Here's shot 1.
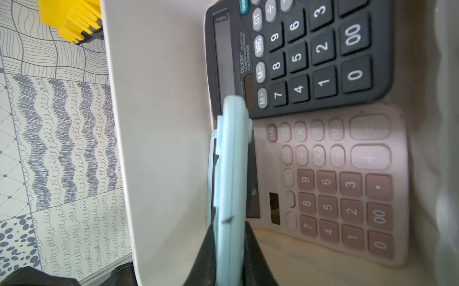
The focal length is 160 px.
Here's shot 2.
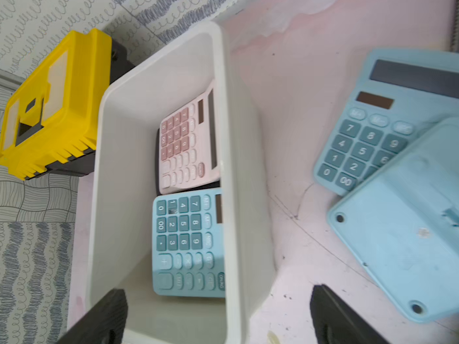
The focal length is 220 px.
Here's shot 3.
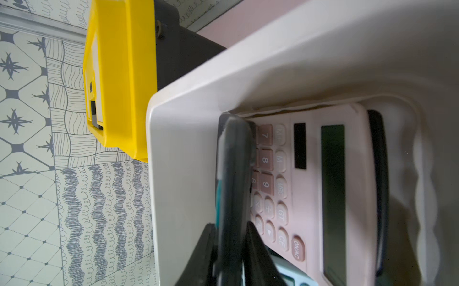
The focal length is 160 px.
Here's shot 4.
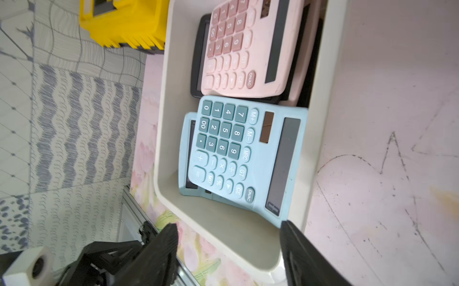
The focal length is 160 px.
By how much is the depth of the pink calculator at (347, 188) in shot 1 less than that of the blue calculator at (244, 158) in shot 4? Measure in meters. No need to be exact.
0.06

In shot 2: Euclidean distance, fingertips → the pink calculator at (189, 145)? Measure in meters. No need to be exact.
0.23

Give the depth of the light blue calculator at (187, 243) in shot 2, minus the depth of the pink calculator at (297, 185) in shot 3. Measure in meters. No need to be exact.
0.16

